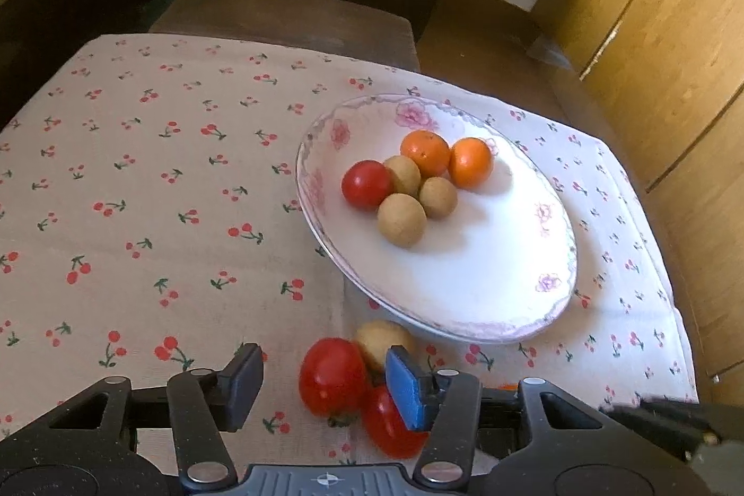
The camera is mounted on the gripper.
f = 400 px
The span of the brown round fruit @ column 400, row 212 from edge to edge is 2.9 centimetres.
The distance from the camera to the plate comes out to 23.0 centimetres.
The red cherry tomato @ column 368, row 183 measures 2.9 centimetres across.
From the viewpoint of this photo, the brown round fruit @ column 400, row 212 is 20.9 centimetres away.
